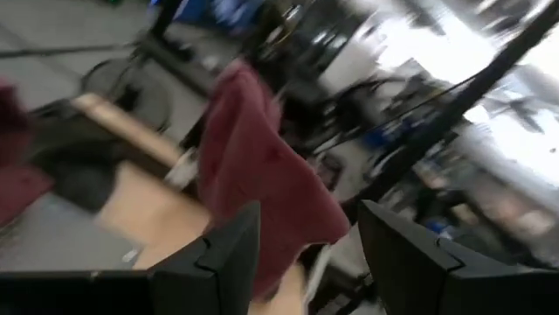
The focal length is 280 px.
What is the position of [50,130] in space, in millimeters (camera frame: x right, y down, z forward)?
(-451, -58, 545)

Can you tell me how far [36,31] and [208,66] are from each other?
236.8cm

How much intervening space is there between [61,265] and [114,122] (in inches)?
21.19

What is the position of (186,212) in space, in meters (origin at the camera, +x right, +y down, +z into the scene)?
(-0.225, 0.122, 0.668)

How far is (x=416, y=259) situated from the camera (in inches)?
2.67

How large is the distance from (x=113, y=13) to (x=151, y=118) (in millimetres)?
3047

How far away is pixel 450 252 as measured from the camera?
66 mm

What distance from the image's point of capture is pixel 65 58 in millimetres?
2460

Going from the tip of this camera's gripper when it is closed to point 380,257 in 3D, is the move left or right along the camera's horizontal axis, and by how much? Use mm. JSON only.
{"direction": "right", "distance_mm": 20}

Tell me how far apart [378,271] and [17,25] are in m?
3.41

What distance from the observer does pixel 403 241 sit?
0.07 meters

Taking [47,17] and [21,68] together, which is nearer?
[21,68]

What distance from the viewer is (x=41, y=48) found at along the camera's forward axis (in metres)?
2.33

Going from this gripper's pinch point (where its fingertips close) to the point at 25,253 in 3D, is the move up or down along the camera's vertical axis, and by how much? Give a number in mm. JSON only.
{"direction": "down", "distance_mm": 74}

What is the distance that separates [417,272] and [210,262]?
4.9 centimetres

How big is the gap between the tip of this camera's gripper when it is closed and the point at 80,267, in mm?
312

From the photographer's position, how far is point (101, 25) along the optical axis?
3.44 meters

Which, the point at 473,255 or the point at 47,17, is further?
the point at 47,17

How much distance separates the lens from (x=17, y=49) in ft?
7.01

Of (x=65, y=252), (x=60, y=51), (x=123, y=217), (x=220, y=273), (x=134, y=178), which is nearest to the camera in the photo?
(x=220, y=273)

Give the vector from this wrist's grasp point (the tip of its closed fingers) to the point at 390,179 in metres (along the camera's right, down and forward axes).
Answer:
(0.260, 0.029, 0.590)

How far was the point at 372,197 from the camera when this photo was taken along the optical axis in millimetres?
716

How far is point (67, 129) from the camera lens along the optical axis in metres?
0.58

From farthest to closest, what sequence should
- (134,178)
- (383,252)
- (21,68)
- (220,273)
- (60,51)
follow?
(60,51) > (21,68) > (134,178) > (383,252) > (220,273)

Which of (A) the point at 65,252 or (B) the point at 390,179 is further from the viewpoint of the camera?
(B) the point at 390,179

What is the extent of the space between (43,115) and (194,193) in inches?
14.18

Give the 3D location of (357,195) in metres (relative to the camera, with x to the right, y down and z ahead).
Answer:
(0.195, 0.090, 0.727)
